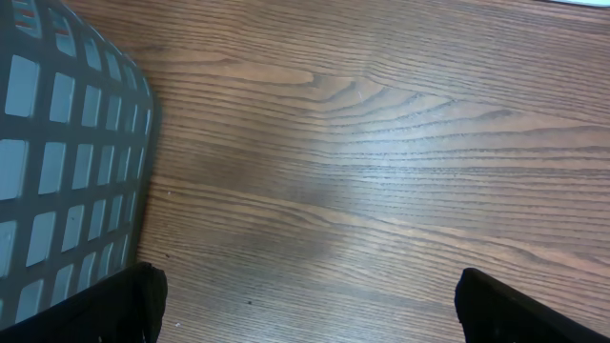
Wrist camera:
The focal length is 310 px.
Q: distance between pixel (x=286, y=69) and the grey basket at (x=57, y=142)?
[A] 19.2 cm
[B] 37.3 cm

A

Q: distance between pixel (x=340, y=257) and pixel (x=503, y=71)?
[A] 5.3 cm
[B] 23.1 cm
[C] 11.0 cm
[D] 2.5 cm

B

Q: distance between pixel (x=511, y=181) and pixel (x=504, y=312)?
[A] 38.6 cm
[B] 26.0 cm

B

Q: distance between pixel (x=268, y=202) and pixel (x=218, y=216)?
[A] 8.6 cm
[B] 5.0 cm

B

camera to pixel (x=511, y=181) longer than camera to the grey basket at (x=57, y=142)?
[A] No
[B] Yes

B

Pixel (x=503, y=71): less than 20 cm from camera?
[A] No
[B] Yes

A

